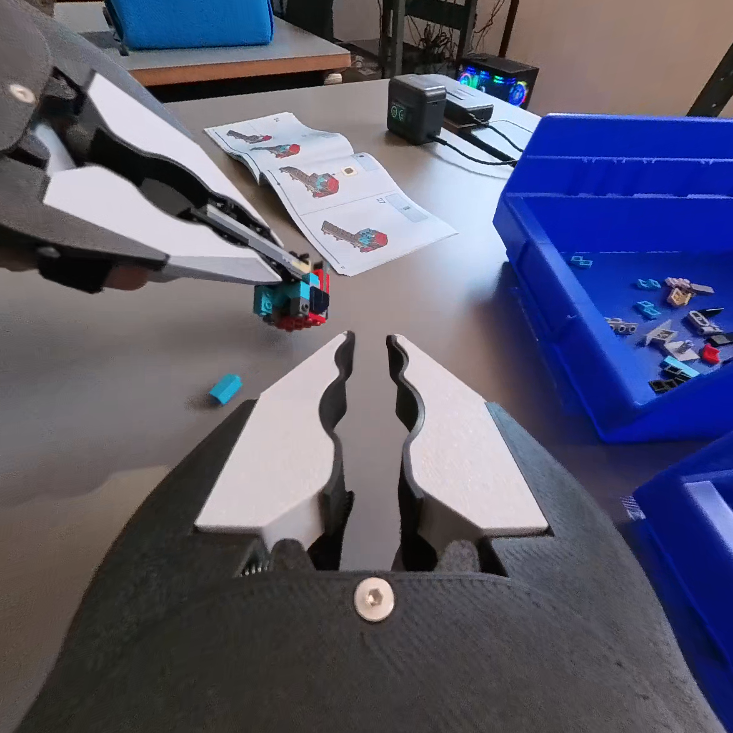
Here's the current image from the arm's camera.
> How far is the open instruction booklet at [343, 194] from me, looking through this camera? I need it in centimetres. Answer in a sentence.
Its depth is about 35.3 centimetres.
> How far is the lego model at [293, 300] from me, looking through this camera? I need it in centimetres. Answer in a sentence.
Its depth is about 20.4 centimetres.
> How far is the black charger at [416, 103] from me, looking through this camera? I need it in centimetres. Answer in a sentence.
Its depth is about 42.4 centimetres.
> How far is the loose teal brick at [225, 388] from me, looking through this camera? I need it in centimetres. Answer in a sentence.
Its depth is about 20.2 centimetres.
> How far is the blue bin at [616, 211] from me, looking through this camera? I need it in centimetres. Answer in a sentence.
Its depth is about 27.4 centimetres.
